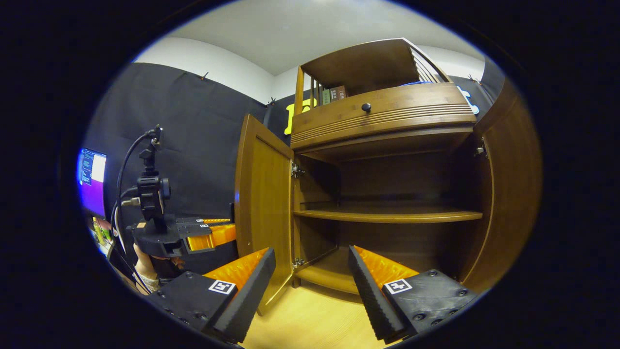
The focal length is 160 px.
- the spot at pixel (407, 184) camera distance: 60cm
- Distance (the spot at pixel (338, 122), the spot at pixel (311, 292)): 69cm
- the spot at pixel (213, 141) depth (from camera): 88cm
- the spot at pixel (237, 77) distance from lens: 140cm
